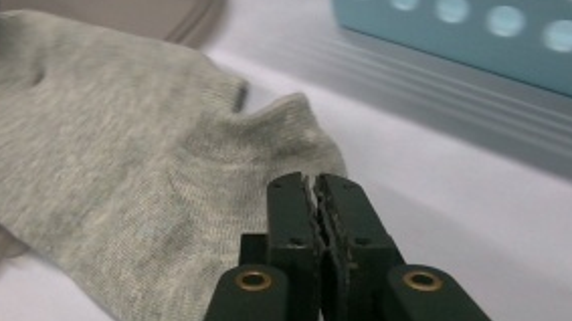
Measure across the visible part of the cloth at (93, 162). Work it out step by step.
True size ≈ 8.3 cm
Opposite edges: (26, 244), (187, 49)
Size in the image = √((187 - 26)² + (244 - 49)²) = 253 px
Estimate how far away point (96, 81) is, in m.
0.157
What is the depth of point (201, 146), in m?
0.130
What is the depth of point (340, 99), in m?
0.145
